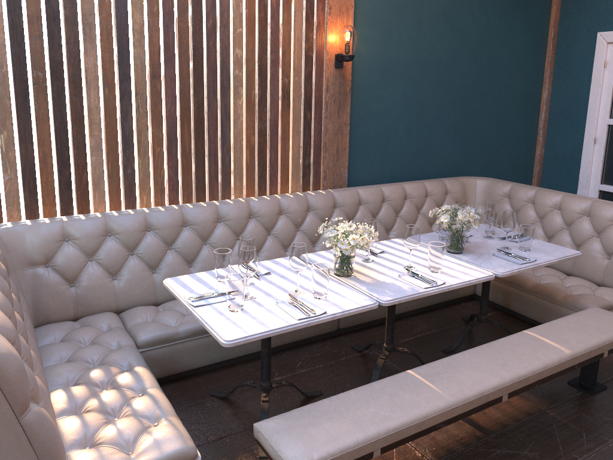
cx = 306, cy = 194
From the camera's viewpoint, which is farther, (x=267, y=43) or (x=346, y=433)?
(x=267, y=43)

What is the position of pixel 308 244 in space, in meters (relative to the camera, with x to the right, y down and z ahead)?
(0.02, 0.37, 3.90)

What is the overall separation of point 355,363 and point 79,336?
62.8 inches

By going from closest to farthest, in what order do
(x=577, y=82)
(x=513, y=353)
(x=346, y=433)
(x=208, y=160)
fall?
(x=346, y=433), (x=513, y=353), (x=208, y=160), (x=577, y=82)

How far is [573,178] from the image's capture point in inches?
212

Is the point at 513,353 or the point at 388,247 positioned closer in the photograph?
the point at 513,353

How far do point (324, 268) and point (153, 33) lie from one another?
1.90 meters

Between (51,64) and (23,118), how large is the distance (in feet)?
1.16

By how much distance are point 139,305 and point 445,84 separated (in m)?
3.21

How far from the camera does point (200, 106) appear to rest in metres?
3.59

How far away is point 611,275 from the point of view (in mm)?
3762

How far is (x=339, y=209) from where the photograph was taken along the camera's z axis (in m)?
4.11

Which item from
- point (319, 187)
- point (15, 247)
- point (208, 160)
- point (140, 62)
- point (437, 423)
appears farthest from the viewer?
point (319, 187)

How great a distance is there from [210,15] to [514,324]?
3034mm

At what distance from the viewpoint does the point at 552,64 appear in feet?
17.9

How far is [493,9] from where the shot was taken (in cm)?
493

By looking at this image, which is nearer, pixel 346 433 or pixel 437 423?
pixel 346 433

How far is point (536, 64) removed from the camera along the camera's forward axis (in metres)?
5.40

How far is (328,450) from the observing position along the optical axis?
1893 mm

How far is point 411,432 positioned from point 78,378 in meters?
1.53

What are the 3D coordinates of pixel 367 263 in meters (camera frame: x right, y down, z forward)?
(0.35, 0.39, 3.03)

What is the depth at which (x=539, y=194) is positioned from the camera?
435 cm

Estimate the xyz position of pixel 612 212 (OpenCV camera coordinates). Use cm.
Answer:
(222, 14, 384)
